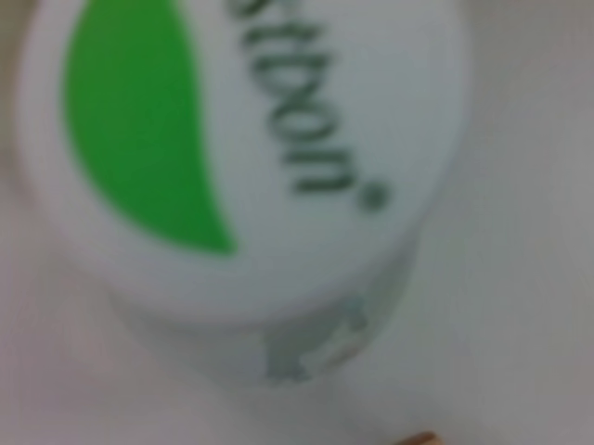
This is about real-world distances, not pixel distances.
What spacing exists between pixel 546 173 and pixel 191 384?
0.156 metres

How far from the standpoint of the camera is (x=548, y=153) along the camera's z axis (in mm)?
222

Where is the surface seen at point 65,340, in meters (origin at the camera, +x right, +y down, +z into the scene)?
(-0.083, 0.043, 0.209)

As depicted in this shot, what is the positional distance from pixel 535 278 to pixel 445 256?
3.5 centimetres

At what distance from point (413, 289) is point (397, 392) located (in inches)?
1.50

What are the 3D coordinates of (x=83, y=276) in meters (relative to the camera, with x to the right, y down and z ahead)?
(-0.077, 0.019, 0.213)

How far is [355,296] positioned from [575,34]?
0.138m

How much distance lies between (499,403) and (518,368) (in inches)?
0.58

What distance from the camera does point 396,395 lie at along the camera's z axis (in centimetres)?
20.9

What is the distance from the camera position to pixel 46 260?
8.40 inches

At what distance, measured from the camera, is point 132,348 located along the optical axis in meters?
0.209

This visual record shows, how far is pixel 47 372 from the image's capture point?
0.682 ft

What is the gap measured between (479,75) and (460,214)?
0.186ft

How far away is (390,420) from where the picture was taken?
0.681 ft

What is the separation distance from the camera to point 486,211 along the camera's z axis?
0.218 m

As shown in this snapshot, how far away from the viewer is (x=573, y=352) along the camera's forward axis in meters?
0.211

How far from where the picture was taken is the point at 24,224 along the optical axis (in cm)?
21.5

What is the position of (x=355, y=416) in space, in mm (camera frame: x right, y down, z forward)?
(23, 70, 207)
